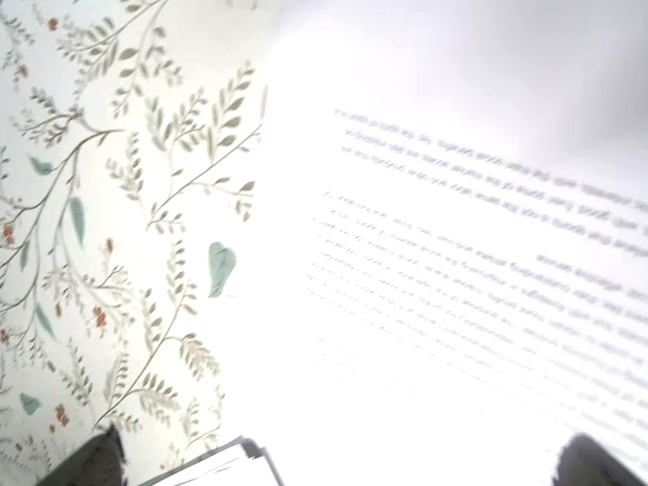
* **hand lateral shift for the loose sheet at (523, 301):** 6.5 centimeters to the right
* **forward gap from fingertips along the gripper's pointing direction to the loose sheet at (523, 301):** 6.6 centimeters
